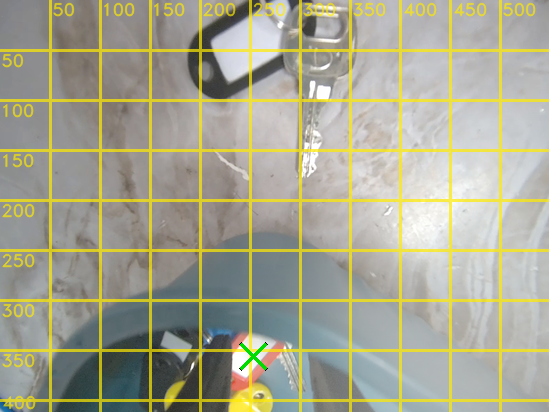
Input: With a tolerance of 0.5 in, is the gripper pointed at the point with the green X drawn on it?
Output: no
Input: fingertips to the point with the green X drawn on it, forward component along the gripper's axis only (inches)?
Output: Approx. 0.4 in.
